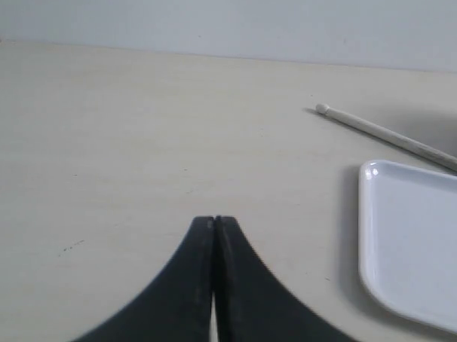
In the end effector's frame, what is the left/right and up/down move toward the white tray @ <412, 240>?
Move the gripper 0.177 meters to the right and 0.128 meters down.
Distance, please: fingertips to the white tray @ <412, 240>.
Around 0.286 meters to the white tray @ <412, 240>.
